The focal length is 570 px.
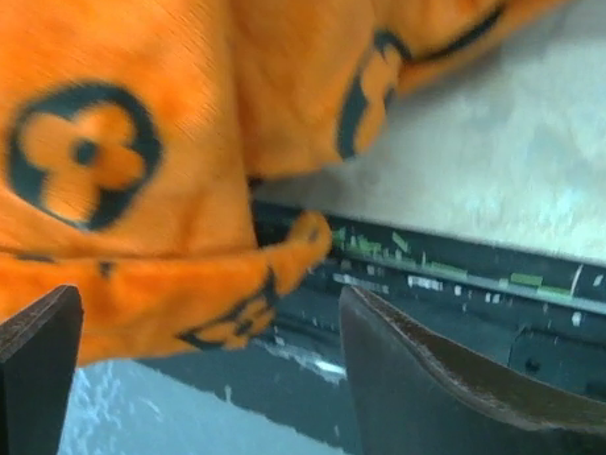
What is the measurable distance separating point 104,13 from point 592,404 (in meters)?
0.144

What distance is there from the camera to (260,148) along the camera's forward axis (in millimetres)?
217

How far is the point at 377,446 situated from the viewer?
123mm

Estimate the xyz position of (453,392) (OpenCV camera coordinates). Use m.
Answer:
(0.021, 0.024, 0.085)

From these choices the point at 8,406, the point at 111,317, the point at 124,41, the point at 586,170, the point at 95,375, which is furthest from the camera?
the point at 95,375

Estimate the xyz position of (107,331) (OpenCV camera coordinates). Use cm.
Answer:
(-7.6, 4.1, 21.4)

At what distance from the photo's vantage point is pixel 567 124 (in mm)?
261

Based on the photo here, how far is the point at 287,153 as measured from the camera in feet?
0.725

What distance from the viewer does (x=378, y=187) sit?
30.4cm

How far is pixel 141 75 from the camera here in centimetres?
16.4

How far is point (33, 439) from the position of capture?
0.344 ft

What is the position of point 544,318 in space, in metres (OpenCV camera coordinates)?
(0.108, 0.042, 0.278)

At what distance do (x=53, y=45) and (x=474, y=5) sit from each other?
6.29 inches

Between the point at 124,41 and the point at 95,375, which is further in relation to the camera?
the point at 95,375

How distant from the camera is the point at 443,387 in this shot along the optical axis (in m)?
0.089

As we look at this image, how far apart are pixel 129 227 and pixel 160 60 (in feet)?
0.205

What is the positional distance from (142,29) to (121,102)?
23mm

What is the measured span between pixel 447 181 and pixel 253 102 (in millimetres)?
126

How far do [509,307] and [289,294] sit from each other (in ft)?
0.387

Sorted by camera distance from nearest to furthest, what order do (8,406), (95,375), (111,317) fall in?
(8,406) → (111,317) → (95,375)

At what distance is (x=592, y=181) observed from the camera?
261 mm

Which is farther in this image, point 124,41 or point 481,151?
point 481,151

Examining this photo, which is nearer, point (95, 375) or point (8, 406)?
point (8, 406)
